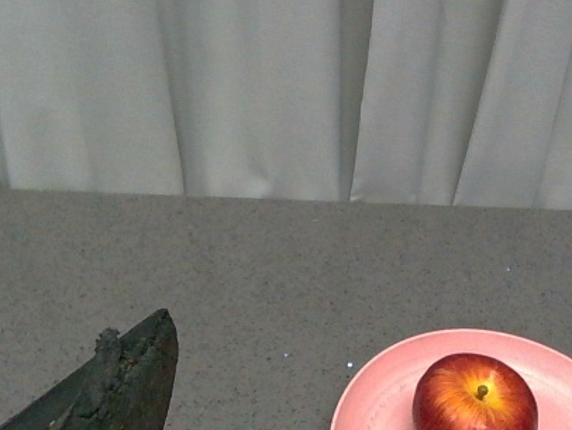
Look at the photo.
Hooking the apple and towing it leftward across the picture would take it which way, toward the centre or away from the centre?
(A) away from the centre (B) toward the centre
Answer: B
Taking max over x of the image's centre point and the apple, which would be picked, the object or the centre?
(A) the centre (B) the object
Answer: B
